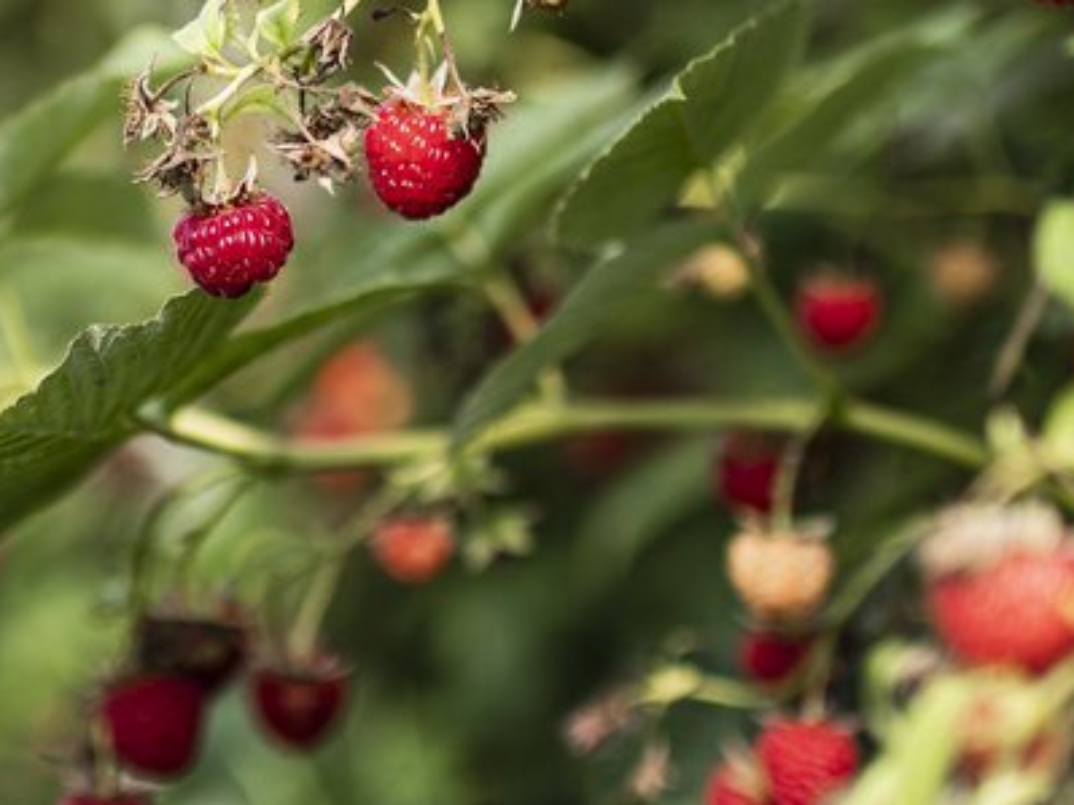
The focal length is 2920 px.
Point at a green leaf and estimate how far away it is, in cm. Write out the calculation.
Location: (685, 130)
Opposite edges: (563, 240), (803, 12)
Apparent span = sqrt((803 - 563)^2 + (240 - 12)^2) = 331 px
True span: about 4.6 cm
Distance = focal length * true span / apparent span = 2920 * 4.6 / 331 = 40.6 cm
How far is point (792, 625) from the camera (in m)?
0.455
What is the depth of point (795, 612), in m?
0.452
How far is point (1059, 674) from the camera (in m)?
0.395
